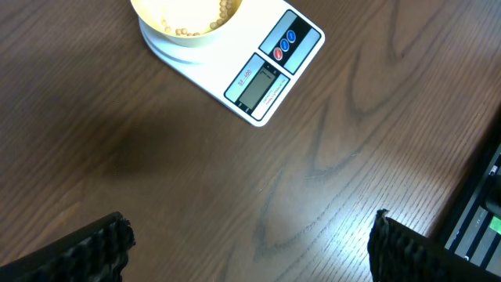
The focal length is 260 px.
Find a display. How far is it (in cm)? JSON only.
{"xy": [263, 81], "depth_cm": 31.2}
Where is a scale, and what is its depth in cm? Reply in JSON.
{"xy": [246, 67], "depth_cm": 31.0}
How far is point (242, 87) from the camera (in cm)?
30.8
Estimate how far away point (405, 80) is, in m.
0.338
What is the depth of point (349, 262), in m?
0.307
